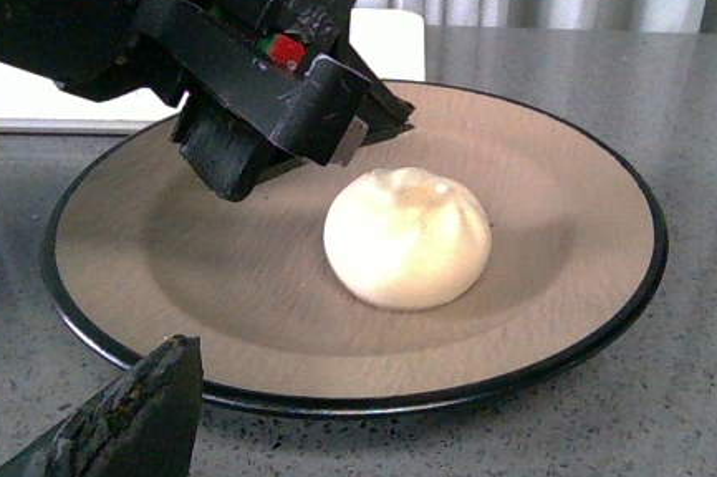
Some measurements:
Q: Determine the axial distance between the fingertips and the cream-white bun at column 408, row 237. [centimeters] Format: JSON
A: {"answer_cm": 10.1}
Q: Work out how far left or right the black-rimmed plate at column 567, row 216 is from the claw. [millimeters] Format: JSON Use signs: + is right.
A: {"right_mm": 57}
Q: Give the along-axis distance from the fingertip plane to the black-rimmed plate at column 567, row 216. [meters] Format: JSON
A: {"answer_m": 0.149}
